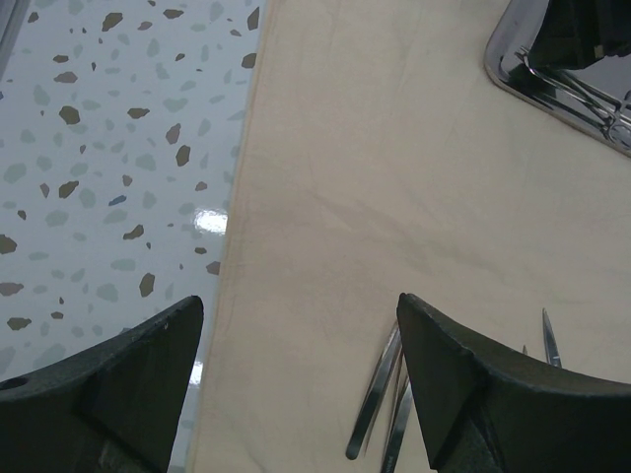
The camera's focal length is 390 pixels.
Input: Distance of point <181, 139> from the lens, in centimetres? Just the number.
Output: 35.0
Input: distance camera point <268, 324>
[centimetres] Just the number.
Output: 32.1
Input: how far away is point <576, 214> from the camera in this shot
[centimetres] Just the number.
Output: 34.9
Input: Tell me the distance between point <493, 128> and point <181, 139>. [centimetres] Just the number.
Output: 29.0
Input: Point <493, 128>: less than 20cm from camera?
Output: no
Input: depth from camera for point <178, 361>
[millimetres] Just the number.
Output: 121
